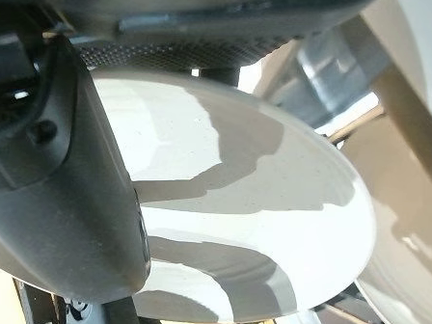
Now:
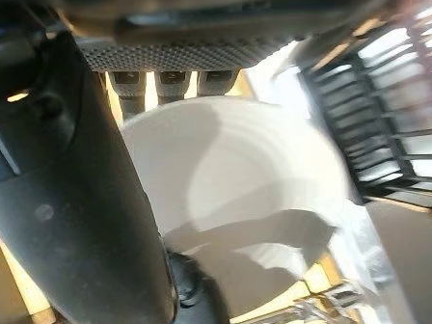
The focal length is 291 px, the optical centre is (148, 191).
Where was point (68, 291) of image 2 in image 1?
on the gripper
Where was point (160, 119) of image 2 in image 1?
hidden
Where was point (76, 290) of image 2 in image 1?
on the gripper
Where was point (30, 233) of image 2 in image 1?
on the gripper
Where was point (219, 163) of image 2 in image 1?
hidden
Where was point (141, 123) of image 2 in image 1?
hidden
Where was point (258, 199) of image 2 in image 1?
[170, 292]
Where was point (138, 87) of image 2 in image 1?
hidden
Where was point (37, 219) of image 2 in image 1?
on the gripper
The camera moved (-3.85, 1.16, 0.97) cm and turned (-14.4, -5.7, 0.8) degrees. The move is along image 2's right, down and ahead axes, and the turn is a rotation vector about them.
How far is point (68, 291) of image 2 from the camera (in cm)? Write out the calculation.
Match in image 1: it moves with the camera, so can't triangulate
Depth ~ 7.1 cm
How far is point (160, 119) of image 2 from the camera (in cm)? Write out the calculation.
Match in image 1: hidden, so can't triangulate
Depth ~ 15.9 cm
